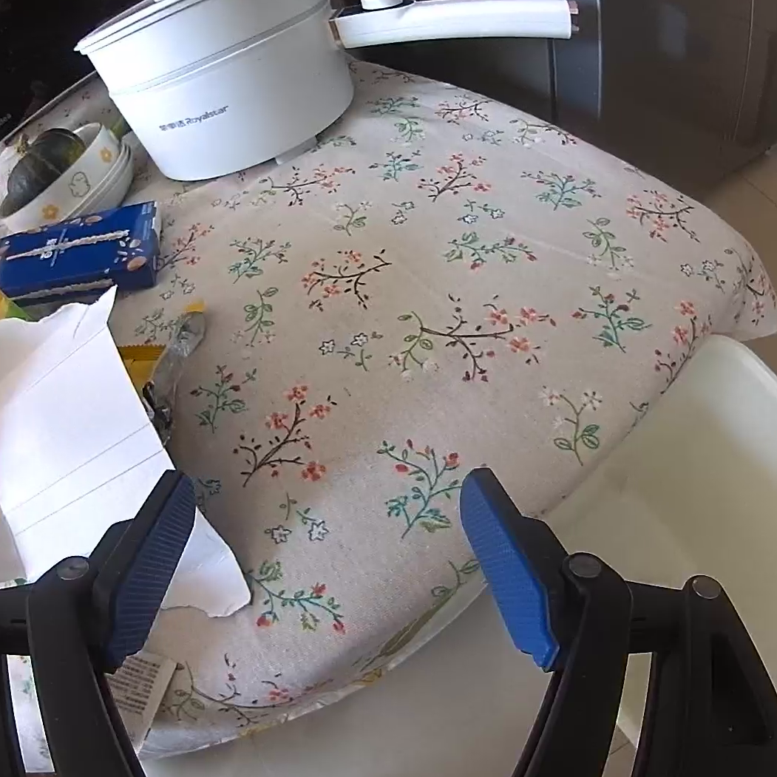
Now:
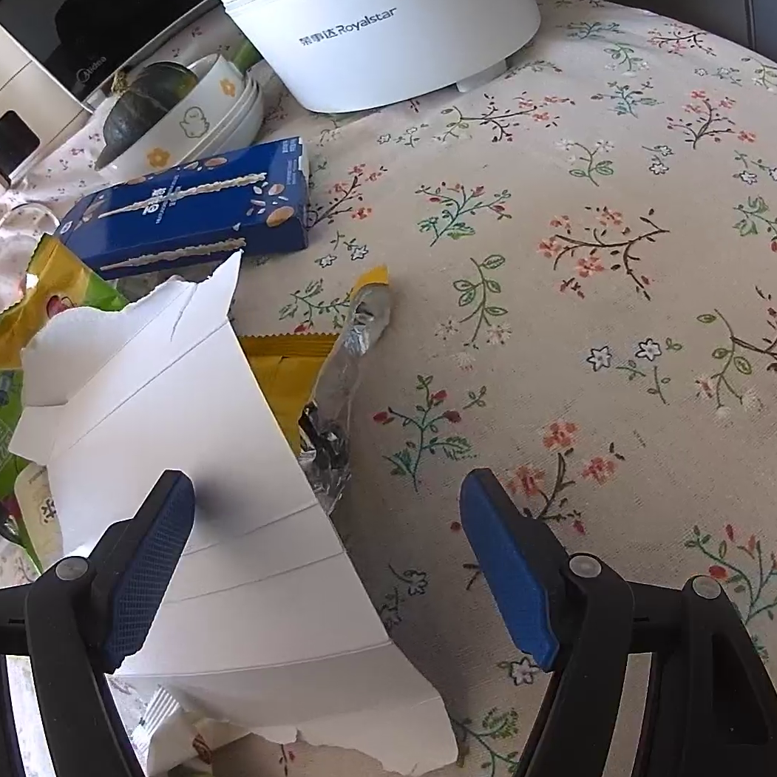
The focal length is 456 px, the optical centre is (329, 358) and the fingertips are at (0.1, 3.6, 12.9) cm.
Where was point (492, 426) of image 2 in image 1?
[258, 391]
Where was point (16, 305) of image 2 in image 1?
out of view
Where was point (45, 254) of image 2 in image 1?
out of view
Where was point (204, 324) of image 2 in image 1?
[92, 329]
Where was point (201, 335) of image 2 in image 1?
[90, 336]
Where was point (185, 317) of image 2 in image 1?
[81, 325]
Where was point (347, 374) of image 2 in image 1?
[173, 368]
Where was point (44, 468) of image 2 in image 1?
out of view
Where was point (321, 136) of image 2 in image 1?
[172, 199]
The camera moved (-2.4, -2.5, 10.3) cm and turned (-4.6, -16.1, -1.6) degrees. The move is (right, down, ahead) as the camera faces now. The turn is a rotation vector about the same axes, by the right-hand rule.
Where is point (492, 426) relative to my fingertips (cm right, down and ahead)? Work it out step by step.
Match in image 1: (258, 391)
Lens distortion: too large to triangulate
Depth ≈ 14.5 cm
Right of the camera ≈ 5.5 cm
Down from the camera ≈ 2.3 cm
From the fingertips = (right, down, depth) − fingertips = (5.5, 2.3, 14.5) − (0.1, 3.6, 12.9) = (5.4, -1.3, 1.6) cm
Between the fingers? no
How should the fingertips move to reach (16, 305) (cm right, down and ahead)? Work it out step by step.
Match in image 1: out of view, so can't triangulate
Depth ≈ 20.4 cm
Right of the camera ≈ -17.0 cm
Down from the camera ≈ -2.9 cm
From the fingertips = (right, down, depth) − fingertips = (-17.0, -2.9, 20.4) − (0.1, 3.6, 12.9) = (-17.1, -6.5, 7.5) cm
Between the fingers? no
